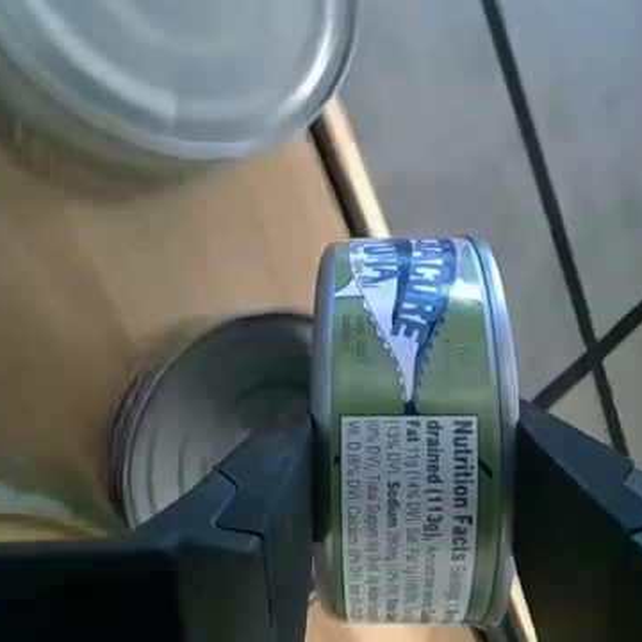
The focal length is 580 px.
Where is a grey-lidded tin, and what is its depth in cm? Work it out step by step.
Pixel: (414, 398)
Opposite edges: (321, 432), (512, 432)
Size in pixels = 512 - 321 = 191 px
Real size ≈ 2.9 cm
Distance from the camera = focal length × real size / size in pixels = 580 × 2.9 / 191 = 8.8 cm
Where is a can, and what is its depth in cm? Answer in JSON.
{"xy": [129, 90], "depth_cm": 11.0}
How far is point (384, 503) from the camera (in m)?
0.09
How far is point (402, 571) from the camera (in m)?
0.09
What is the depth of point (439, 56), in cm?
146.1
